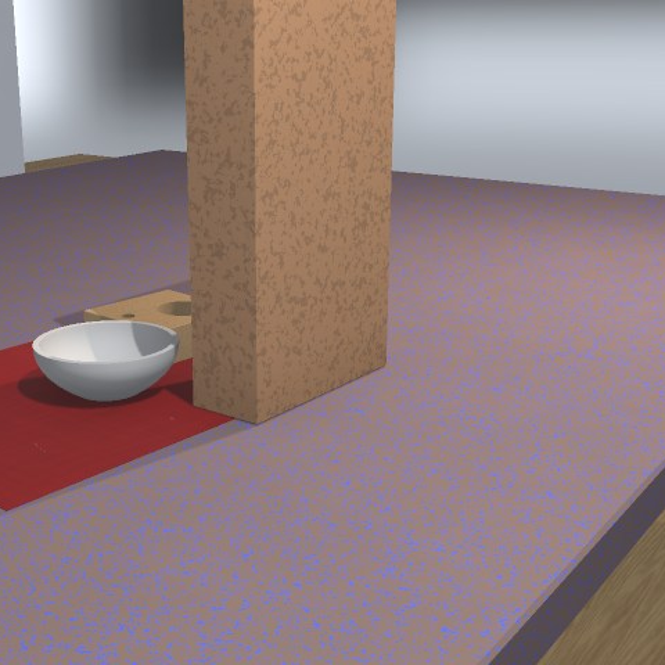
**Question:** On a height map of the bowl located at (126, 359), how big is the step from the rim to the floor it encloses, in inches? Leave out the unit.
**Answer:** 1.0

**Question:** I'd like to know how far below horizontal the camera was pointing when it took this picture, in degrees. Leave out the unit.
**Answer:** 17

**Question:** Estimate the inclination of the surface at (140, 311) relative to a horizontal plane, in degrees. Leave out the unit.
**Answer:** 1

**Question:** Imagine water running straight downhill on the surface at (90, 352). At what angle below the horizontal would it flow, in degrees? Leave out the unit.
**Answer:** 51

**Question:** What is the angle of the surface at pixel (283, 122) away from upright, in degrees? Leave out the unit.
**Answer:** 0

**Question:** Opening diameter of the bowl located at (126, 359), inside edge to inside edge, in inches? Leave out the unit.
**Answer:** 3.0

